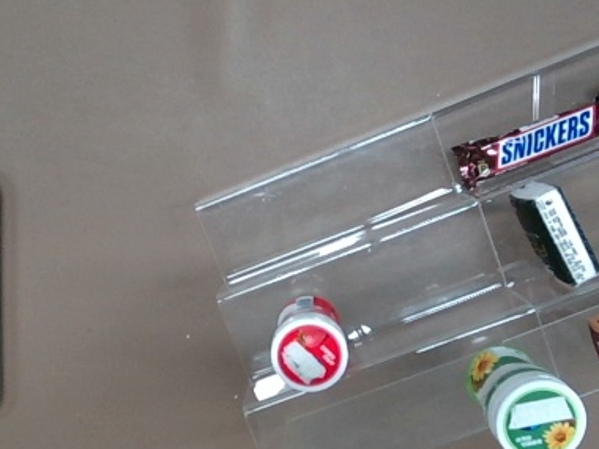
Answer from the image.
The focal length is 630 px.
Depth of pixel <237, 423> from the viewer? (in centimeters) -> 59.8 cm
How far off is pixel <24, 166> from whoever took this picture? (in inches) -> 23.0 in
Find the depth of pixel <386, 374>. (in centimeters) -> 57.3 cm
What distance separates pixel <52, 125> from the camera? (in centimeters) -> 57.9 cm
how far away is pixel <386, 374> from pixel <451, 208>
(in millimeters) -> 162 mm
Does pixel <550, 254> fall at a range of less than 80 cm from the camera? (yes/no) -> Yes
